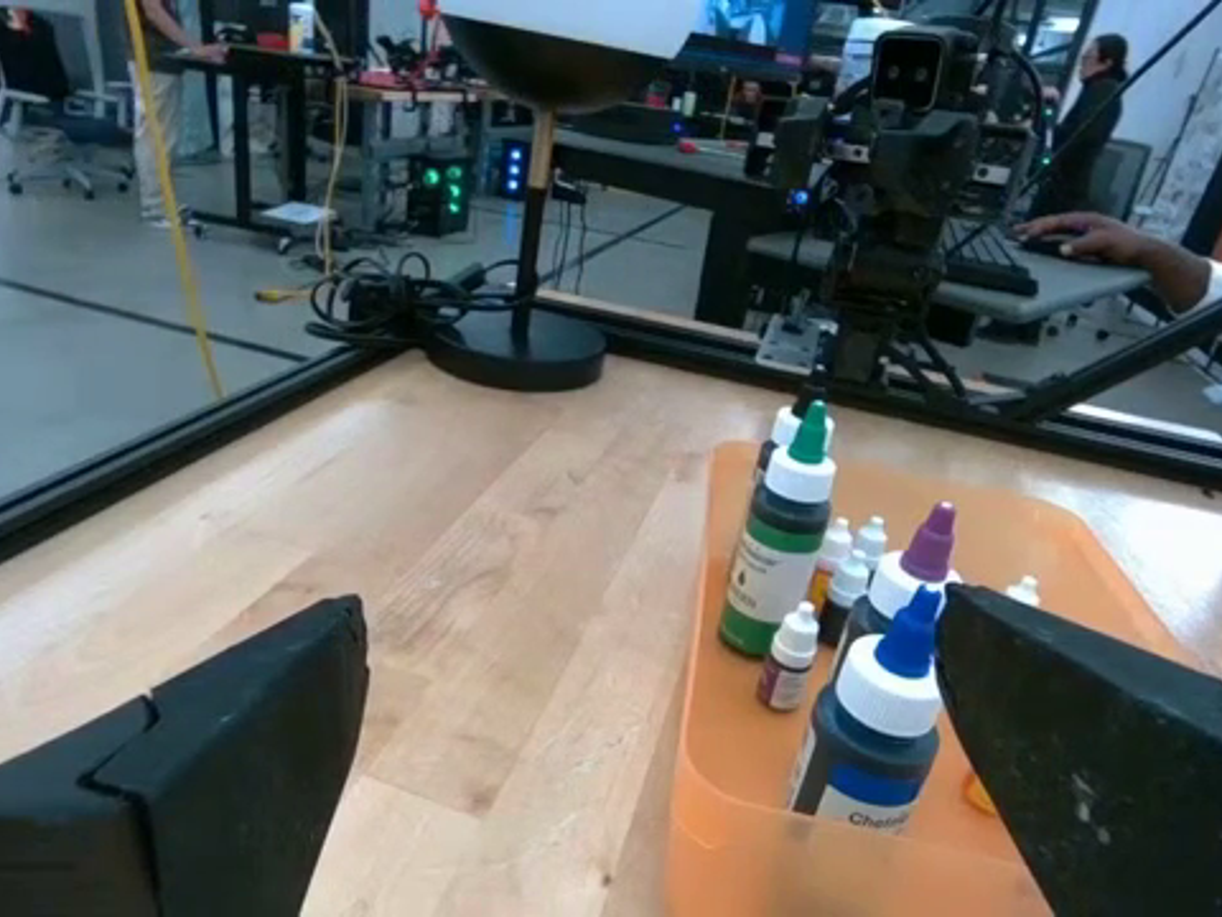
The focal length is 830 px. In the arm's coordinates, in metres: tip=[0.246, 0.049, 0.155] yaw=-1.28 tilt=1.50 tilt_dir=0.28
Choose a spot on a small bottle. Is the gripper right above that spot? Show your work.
Small bottle: pixel (785, 671)
Where the gripper would land: below the picture
Offset right in the picture ≈ 0.101 m
Offset up in the picture ≈ 0.187 m
Picture right, in the arm's axes = (cos(yaw), sin(yaw)) = (cos(-1.28), sin(-1.28)) = (0.287, -0.958)
Picture up, in the arm's axes = (-sin(yaw), cos(yaw)) = (0.958, 0.287)
Move = offset right × picture right + offset up × picture up = 0.101 × (0.287, -0.958) + 0.187 × (0.958, 0.287) = (0.208, -0.043) m
New position = tip + move = (0.246, 0.049) + (0.208, -0.043) = (0.454, 0.006) m
Distance to move = √(0.208² + (-0.043)²) = 0.212 m
Lined up (within 0.02 m)? 0.212 ≥ 0.02, so no
